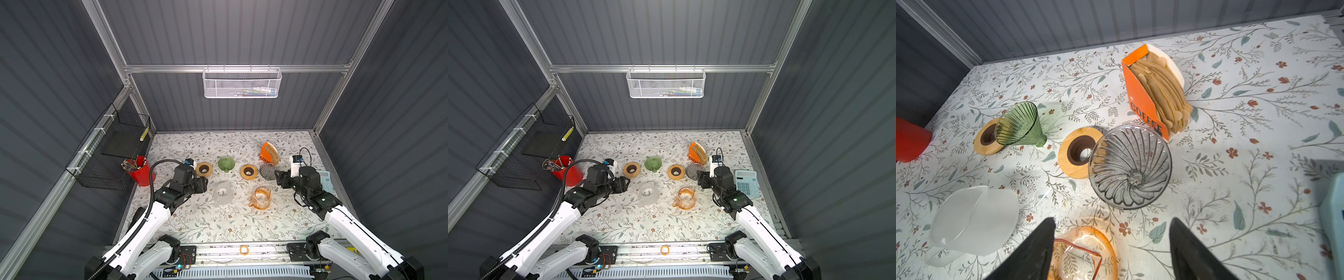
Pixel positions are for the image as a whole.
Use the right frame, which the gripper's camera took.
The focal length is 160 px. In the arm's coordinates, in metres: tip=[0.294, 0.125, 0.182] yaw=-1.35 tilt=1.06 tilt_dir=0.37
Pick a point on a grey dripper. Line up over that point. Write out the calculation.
Grey dripper: at (1129, 167)
Spot straight below the gripper: (1139, 237)
Offset right in the picture ≈ -0.003 m
Offset up in the picture ≈ 0.094 m
Picture right, in the arm's axes = (cos(yaw), sin(yaw)) = (cos(-1.35), sin(-1.35)) = (0.219, -0.976)
Picture up, in the arm's axes = (-sin(yaw), cos(yaw)) = (0.976, 0.219)
Move = offset right · picture right + offset up · picture up = -0.003 · (0.219, -0.976) + 0.094 · (0.976, 0.219) = (0.091, 0.024) m
Goal = tip + move = (0.294, 0.125) + (0.091, 0.024) = (0.385, 0.149) m
Distance to move = √(0.091² + 0.024²) = 0.094 m
Lined up to begin with (within 0.02 m)? 0.094 ≥ 0.02, so no
